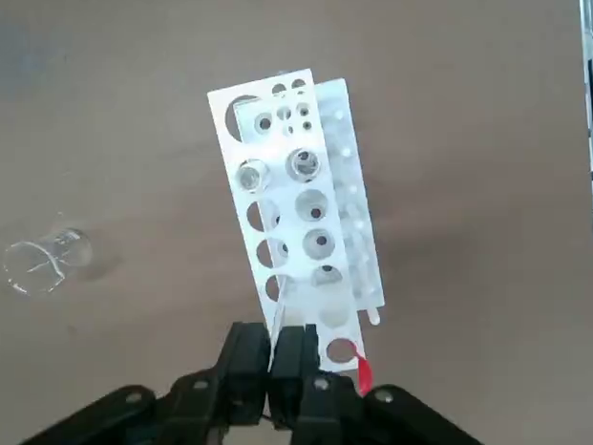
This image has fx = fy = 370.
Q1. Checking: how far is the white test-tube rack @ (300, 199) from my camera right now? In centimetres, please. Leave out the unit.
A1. 25.6

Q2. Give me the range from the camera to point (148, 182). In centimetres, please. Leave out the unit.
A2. 35.6

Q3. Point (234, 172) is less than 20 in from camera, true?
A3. yes

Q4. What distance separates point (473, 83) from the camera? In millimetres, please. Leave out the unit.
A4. 326

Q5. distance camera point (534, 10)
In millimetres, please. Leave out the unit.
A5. 311

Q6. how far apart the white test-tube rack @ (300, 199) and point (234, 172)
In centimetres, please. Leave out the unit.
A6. 4.8

